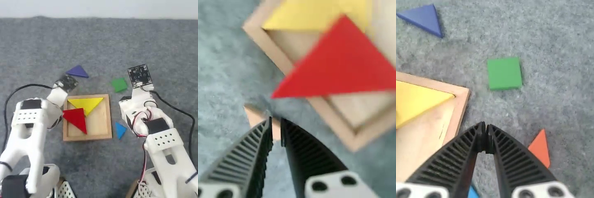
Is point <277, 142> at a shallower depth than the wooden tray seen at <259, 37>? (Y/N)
N
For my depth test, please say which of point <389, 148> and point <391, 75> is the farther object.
point <389, 148>
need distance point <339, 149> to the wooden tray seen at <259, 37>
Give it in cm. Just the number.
10.8
